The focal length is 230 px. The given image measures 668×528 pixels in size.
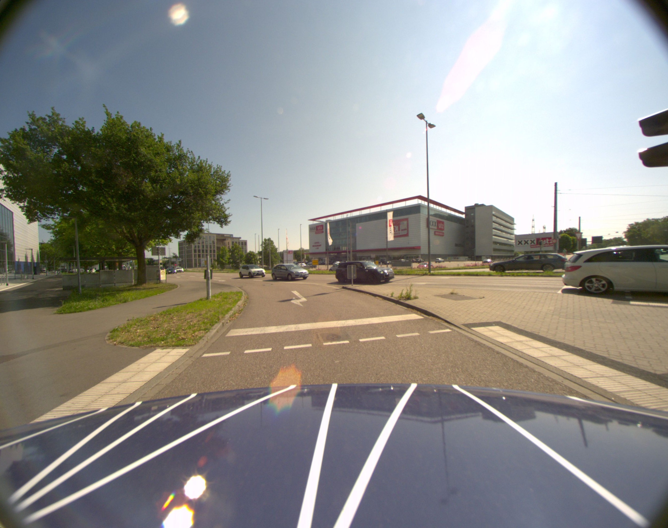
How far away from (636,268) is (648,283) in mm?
500

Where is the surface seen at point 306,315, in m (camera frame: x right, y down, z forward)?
(-0.93, 1.54, 7.46)

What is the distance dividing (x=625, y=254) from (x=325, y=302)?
992 cm

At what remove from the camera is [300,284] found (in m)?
17.3

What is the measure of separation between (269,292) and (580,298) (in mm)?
13221

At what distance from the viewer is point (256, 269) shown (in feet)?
87.5

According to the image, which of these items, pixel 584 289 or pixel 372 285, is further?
pixel 372 285

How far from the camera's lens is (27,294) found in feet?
52.2

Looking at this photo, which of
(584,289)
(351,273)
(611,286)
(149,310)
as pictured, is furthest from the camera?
(351,273)

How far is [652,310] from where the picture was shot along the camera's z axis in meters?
5.88

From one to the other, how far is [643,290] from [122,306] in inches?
742

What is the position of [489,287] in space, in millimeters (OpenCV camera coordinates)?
(7091, 964, 10823)

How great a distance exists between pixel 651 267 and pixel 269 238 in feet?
239

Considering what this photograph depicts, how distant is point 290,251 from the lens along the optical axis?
67.0 meters

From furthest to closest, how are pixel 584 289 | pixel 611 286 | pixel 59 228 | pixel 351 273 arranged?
1. pixel 59 228
2. pixel 351 273
3. pixel 584 289
4. pixel 611 286

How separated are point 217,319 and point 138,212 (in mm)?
11500

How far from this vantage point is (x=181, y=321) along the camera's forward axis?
7035 mm

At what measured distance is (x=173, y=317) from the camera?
25.3ft

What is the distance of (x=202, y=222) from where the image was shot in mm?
16174

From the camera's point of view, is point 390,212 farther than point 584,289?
Yes

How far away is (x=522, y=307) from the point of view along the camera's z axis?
260 inches

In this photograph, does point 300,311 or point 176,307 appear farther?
point 176,307

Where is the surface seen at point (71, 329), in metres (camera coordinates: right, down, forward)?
(-7.66, 1.82, 6.80)
